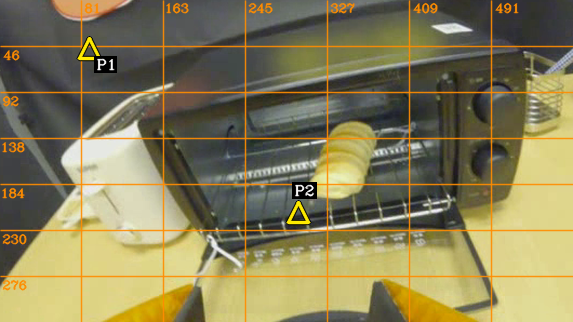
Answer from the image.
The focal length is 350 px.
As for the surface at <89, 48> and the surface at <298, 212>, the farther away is the surface at <89, 48>.
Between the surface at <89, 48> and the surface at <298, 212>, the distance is 625 mm.
